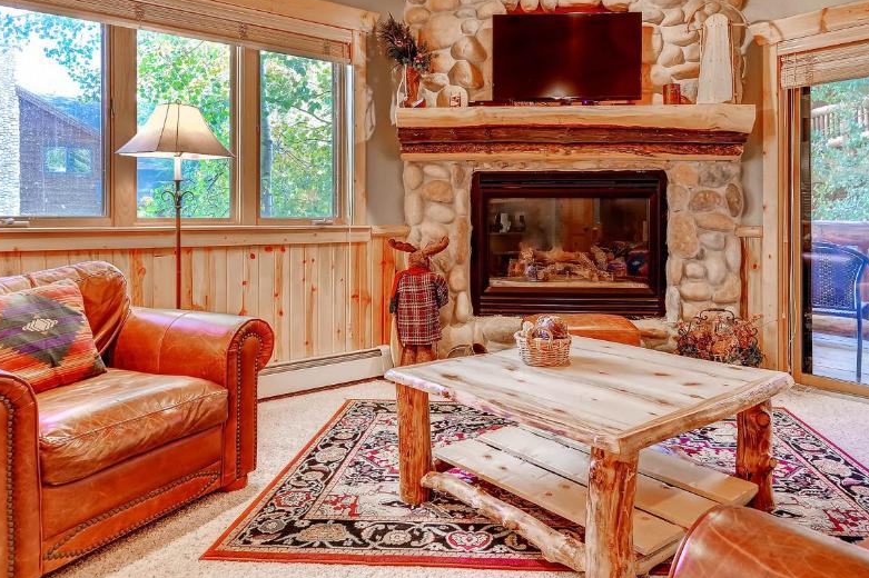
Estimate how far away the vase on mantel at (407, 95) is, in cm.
375.4
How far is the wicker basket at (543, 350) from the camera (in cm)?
213.5
